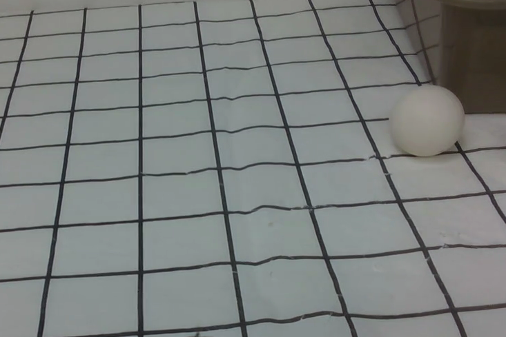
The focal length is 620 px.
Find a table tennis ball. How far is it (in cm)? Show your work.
Location: (428, 109)
Edge pixels: (411, 91), (442, 152)
Span in pixels = sqrt((442 - 411)^2 + (152 - 91)^2) = 68 px
Physical span ≈ 4.0 cm
Depth = focal length * physical span / span in pixels = 620 * 4.0 / 68 = 36.5 cm
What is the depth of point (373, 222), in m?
0.33
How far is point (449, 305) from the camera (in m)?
0.29
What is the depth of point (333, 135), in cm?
39.5
